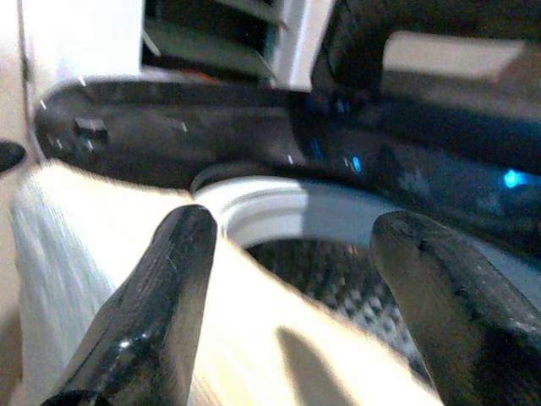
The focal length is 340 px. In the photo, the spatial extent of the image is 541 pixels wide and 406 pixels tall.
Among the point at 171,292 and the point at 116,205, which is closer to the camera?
the point at 171,292

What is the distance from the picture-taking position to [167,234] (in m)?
0.08

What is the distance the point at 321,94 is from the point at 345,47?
7.7 cm

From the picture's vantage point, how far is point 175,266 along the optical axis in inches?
2.77

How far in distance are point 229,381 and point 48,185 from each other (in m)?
0.14

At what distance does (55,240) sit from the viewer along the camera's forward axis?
6.15 inches

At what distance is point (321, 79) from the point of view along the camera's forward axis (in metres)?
0.52

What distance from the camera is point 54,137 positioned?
288 millimetres

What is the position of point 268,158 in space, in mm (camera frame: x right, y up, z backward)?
(-1, 61, -519)

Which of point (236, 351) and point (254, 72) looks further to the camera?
point (254, 72)

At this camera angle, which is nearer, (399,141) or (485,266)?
(485,266)

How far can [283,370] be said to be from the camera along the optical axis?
0.326 ft

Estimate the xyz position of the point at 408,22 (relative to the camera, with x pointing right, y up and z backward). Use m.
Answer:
(0.165, 0.209, -0.405)

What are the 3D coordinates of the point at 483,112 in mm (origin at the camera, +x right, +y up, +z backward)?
(256, 104, -408)

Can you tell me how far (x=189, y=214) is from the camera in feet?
0.30

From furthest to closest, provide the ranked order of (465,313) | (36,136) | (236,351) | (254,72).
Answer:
(254,72)
(36,136)
(236,351)
(465,313)

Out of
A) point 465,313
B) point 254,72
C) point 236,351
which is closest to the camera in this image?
point 465,313

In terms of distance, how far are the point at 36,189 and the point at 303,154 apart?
0.41m

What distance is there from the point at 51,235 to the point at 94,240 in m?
0.04

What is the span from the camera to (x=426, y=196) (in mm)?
478

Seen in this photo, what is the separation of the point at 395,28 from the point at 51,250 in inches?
17.11

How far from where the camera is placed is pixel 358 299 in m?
0.63

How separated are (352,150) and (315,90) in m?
0.11
